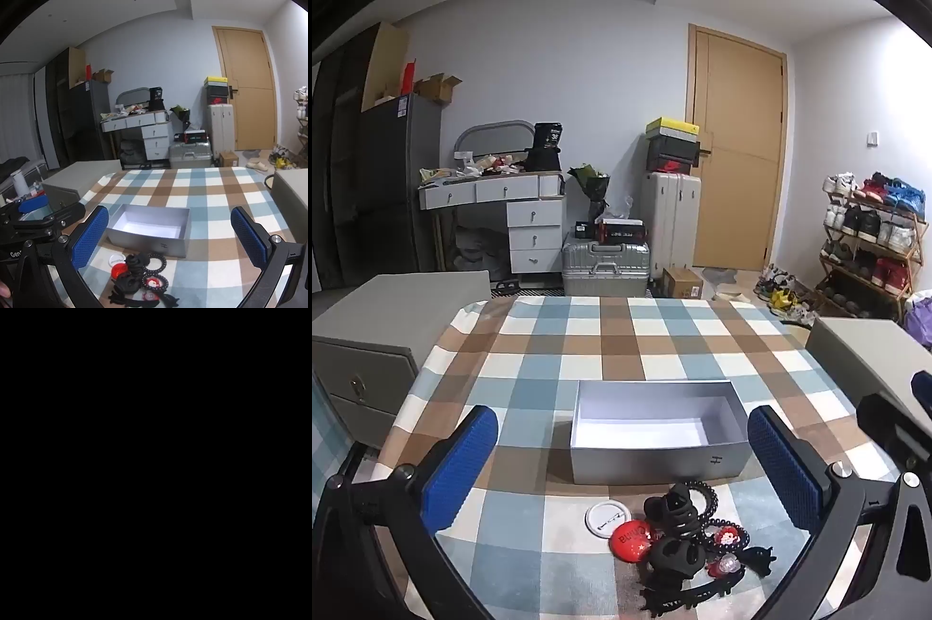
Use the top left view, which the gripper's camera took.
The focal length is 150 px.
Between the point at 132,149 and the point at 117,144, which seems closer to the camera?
the point at 132,149

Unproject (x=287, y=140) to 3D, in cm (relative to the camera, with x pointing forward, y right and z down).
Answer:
(150.9, 198.7, -26.6)

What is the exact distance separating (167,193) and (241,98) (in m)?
2.06

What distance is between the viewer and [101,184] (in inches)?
25.33

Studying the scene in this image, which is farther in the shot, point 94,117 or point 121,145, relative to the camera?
point 121,145

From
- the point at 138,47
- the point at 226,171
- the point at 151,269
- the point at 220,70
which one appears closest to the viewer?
the point at 151,269

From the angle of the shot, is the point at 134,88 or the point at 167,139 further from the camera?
the point at 134,88

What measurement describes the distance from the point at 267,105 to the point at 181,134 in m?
1.53

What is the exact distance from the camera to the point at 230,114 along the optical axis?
4.874 feet

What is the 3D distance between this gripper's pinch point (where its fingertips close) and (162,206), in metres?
0.33

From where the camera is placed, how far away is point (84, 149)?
2.22m

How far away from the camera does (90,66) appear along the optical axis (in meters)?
2.25

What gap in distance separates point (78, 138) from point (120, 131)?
745 mm

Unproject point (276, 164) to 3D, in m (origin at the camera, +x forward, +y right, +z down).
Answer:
(1.202, 1.358, 0.086)

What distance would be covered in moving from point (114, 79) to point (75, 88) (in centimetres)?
68.2

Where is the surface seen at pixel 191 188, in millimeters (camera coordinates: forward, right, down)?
(504, 134, 124)

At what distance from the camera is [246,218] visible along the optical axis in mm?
76

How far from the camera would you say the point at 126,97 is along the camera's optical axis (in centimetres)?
219.2

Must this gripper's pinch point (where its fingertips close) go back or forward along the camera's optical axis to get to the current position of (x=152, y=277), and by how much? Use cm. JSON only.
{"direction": "forward", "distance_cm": 6.8}

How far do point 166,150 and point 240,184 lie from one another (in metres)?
1.45

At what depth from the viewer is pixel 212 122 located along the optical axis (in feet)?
5.15

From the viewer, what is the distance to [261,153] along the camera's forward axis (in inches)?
69.01

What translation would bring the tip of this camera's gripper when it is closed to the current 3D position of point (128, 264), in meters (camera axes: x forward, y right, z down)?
(0.078, -0.066, 0.147)

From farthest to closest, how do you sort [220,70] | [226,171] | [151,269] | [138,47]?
[138,47]
[220,70]
[226,171]
[151,269]

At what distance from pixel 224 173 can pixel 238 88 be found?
187.9 cm

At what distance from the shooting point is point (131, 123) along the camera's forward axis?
1873mm

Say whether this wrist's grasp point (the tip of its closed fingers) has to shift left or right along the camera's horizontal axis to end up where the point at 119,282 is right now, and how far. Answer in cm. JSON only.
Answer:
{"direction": "left", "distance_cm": 8.4}
